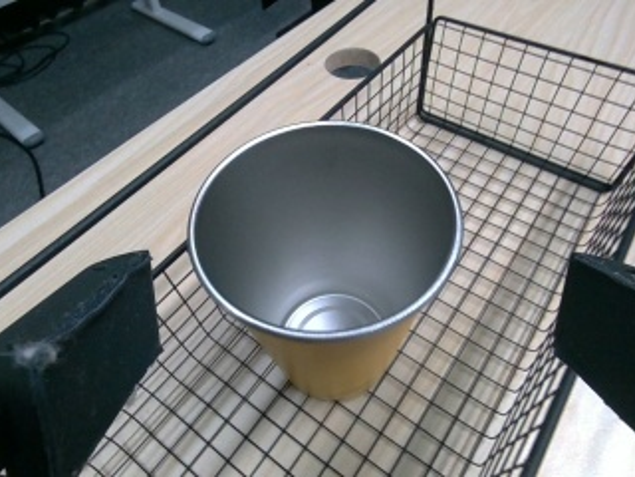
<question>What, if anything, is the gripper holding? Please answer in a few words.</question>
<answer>Nothing; its jaws are open</answer>
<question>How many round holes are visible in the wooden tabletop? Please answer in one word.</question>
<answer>One</answer>
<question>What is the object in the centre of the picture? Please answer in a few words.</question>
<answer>A yellow metal cup</answer>
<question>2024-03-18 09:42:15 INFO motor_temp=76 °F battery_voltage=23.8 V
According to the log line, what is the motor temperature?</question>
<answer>The motor temperature is 76 °F.</answer>
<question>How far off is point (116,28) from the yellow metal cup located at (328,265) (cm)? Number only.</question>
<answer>196.5</answer>
